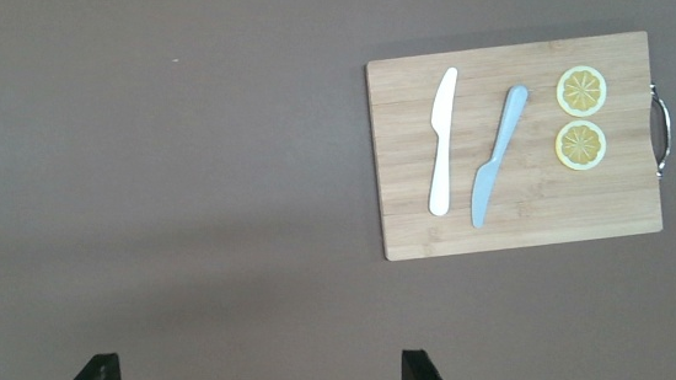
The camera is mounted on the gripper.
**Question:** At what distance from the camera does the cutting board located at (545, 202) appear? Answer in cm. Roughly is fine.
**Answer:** 56 centimeters

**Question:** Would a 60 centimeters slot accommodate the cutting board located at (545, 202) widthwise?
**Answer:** Yes

